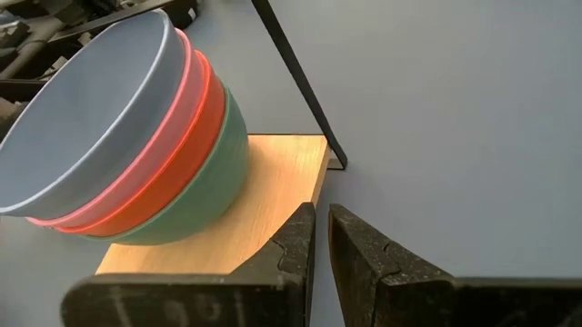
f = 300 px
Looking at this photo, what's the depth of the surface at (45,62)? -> 84 cm
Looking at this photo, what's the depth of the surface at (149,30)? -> 19 cm
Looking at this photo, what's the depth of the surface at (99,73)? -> 23 cm
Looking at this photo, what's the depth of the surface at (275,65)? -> 40 cm
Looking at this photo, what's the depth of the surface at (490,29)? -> 28 cm
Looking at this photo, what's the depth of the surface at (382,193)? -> 24 cm
